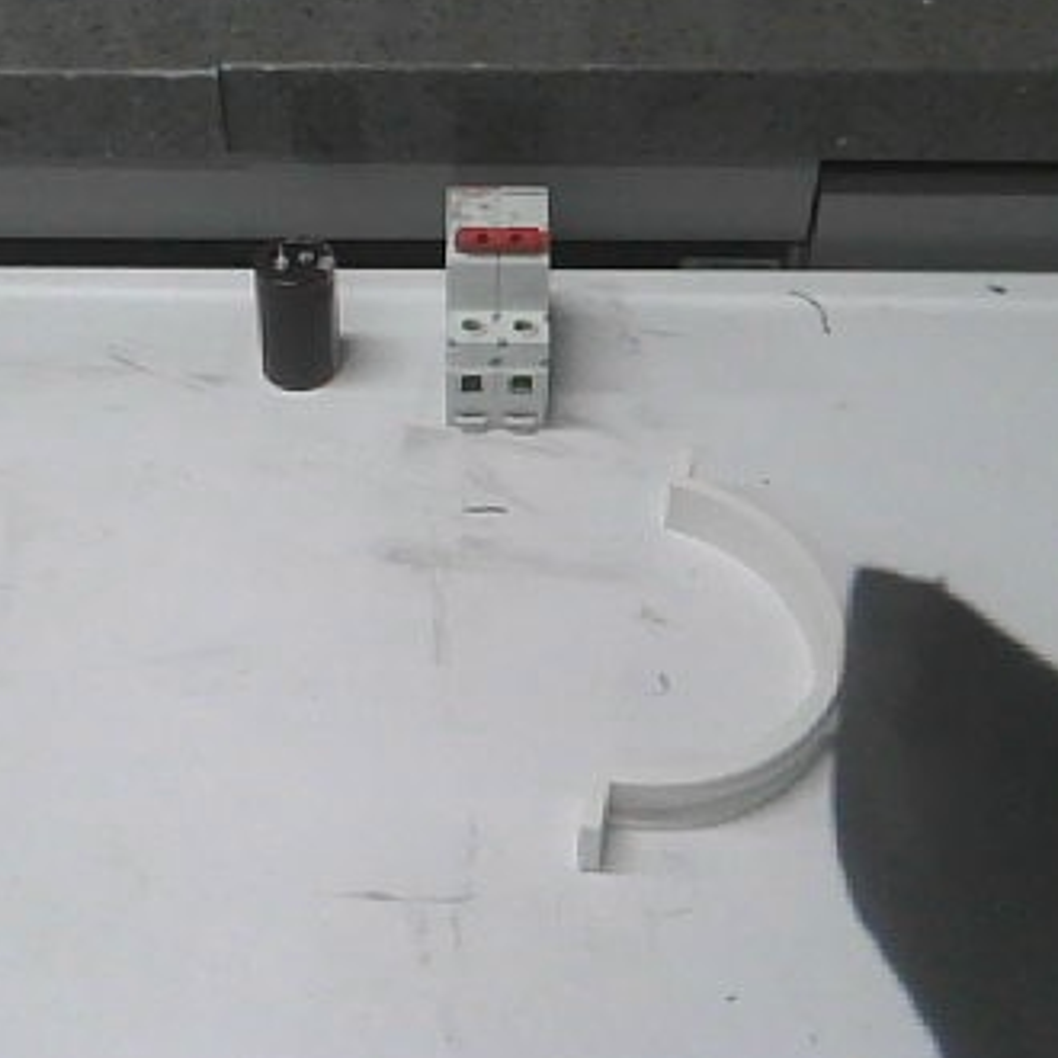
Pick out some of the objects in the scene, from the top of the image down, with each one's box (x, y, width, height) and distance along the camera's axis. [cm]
white circuit breaker: [446, 186, 105, 244], 53.4 cm
dark red object: [455, 228, 96, 28], 53.2 cm
black cylinder: [253, 237, 87, 154], 56.1 cm
white curved plastic part: [577, 462, 266, 410], 50.9 cm

